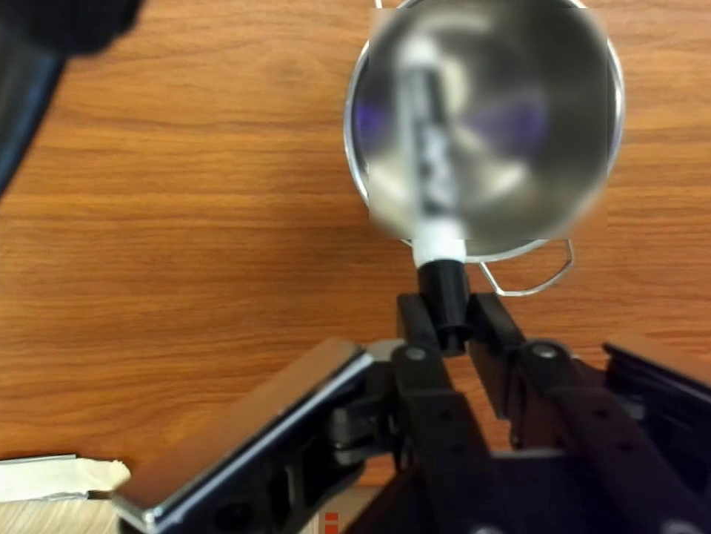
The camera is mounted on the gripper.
Question: Is the silvery metal pot @ (546, 167) at less than 40 cm from the camera?
Answer: Yes

Question: how far away is the reddish-brown table @ (183, 208) from the camera in this shot
Answer: 27.2 cm

Question: What's the depth of the spot at pixel (135, 89) in this frame?
Answer: 25.8 cm

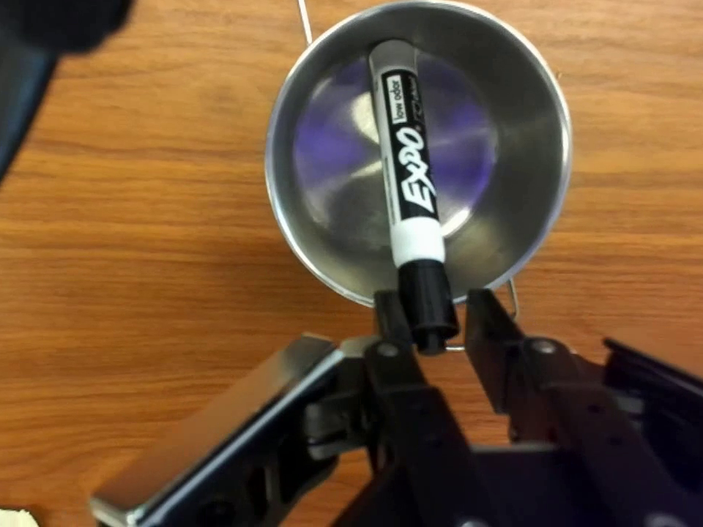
Question: Is the Expo marker @ (408, 158) at less than 13 cm from the camera?
Answer: No

Question: how far away is the spot at pixel (632, 56) from the camera in this shot
Answer: 23.3 cm

Question: What's the depth of the spot at pixel (72, 414) in this frame?
Answer: 26.7 cm

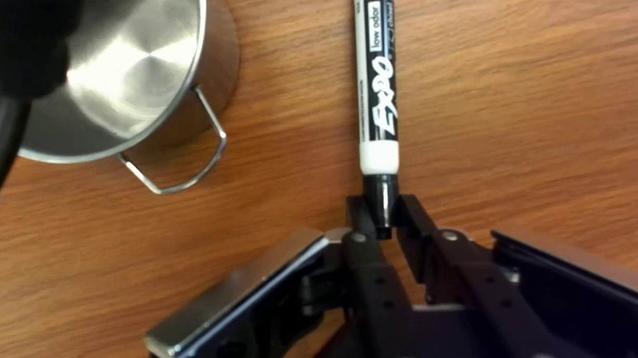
Question: Is the table @ (295, 58) at less than 50 cm from the camera?
Answer: Yes

Question: how far away is the spot at pixel (467, 98) from the camera in this shot
Answer: 19.6 cm

Question: What's the depth of the spot at pixel (177, 254) in this frame?
Answer: 20.5 cm

